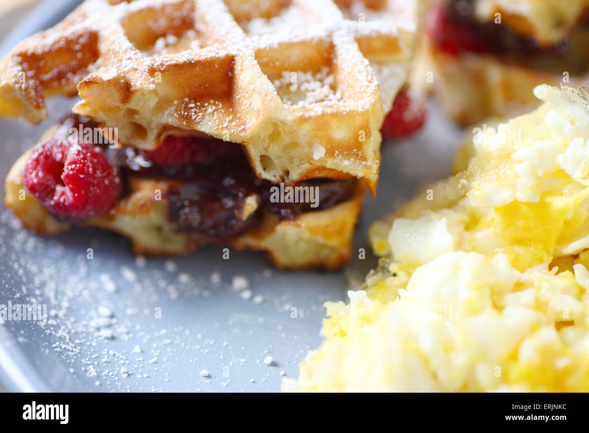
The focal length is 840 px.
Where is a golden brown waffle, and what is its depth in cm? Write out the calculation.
Position in the image: (166, 237)
Opposite edges: (5, 202), (349, 240)
Size in pixels = √((349 − 5)² + (240 − 202)²) = 346 px
Real size ≈ 7.5 cm
Depth = focal length × real size ÷ size in pixels = 840 × 7.5 ÷ 346 = 18.2 cm
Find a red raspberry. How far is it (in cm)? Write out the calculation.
Position in the image: (192, 151)
Opposite edges: (143, 152), (241, 148)
Size in pixels = √((241 − 143)² + (152 − 148)²) = 98 px
Real size ≈ 2.1 cm
Depth = focal length × real size ÷ size in pixels = 840 × 2.1 ÷ 98 = 18.0 cm
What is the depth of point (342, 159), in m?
0.164
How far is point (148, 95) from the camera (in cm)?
16.2
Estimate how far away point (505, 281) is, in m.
0.152
